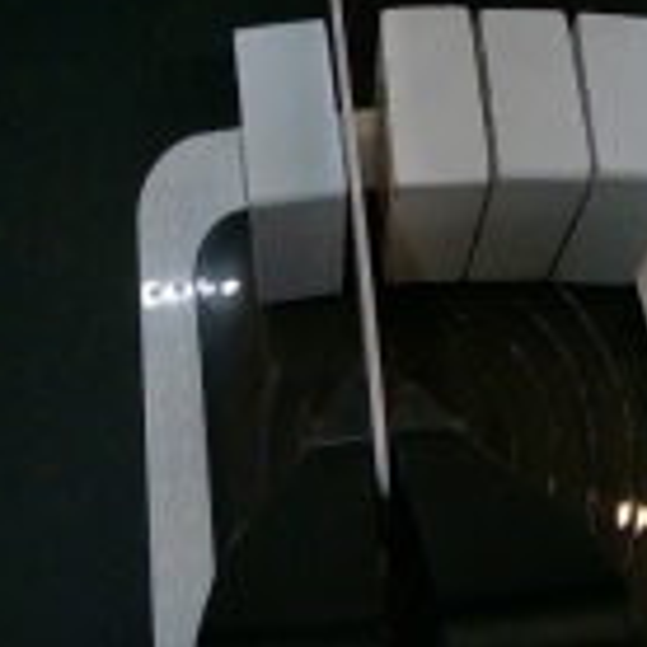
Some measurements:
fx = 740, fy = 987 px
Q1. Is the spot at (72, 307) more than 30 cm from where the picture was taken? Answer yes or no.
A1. No.

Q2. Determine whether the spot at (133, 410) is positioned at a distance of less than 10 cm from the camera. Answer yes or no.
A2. No.

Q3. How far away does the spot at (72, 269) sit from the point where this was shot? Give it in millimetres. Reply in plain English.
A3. From the lens, the spot at (72, 269) is about 226 mm away.

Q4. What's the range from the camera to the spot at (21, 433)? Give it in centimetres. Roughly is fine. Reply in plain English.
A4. The distance from the camera to the spot at (21, 433) is 21 cm.

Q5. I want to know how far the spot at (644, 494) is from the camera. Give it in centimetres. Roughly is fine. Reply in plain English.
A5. From where the picture was taken, the spot at (644, 494) is about 20 cm away.

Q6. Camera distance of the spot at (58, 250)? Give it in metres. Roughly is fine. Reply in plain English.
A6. Seen from the camera, the spot at (58, 250) lies at a depth of 0.23 m.

